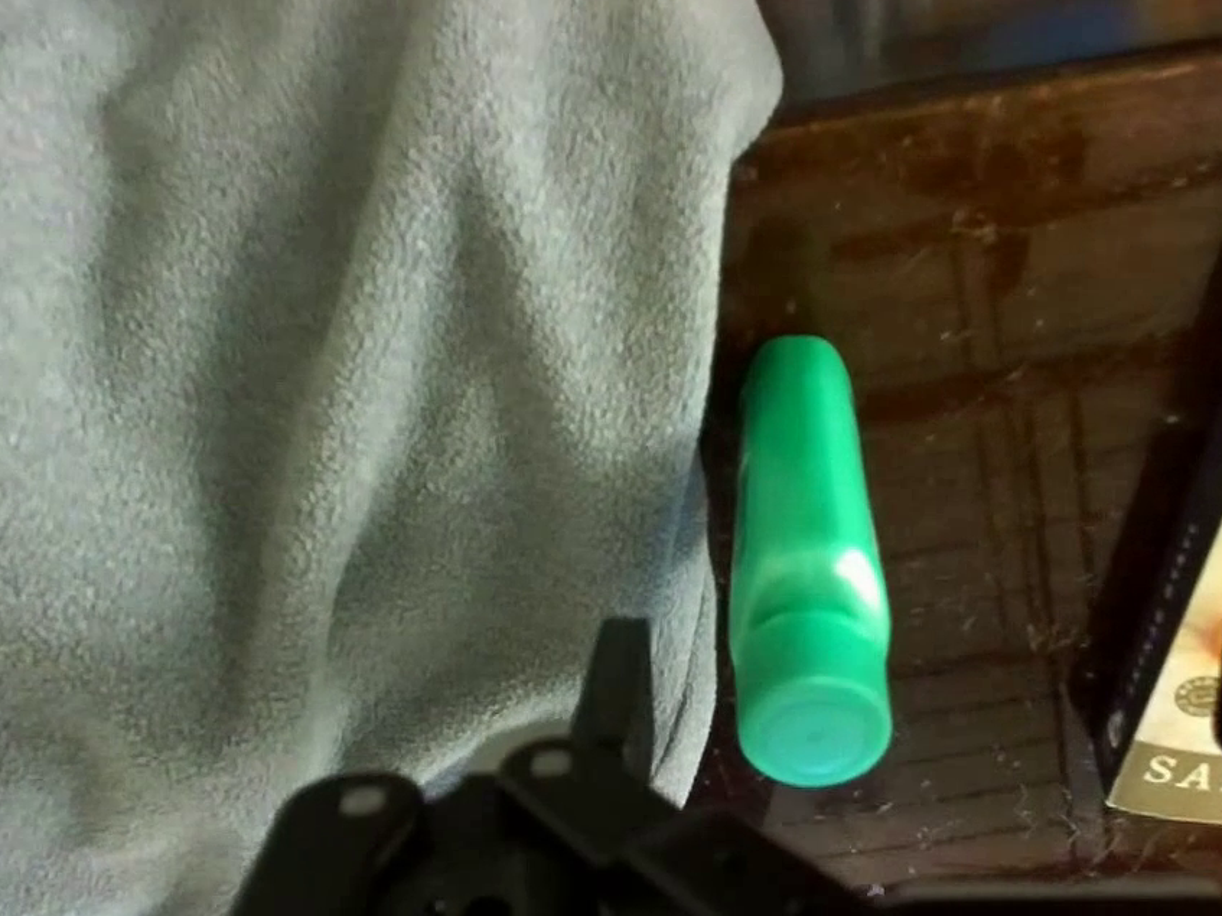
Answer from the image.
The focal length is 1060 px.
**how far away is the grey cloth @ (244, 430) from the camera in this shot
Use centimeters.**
I'd estimate 18.6 centimeters.

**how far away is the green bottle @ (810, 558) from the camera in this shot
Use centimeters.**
I'd estimate 15.9 centimeters.

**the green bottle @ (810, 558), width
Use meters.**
Looks like 0.024 meters.

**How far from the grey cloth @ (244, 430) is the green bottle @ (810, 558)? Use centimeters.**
Roughly 10.3 centimeters.

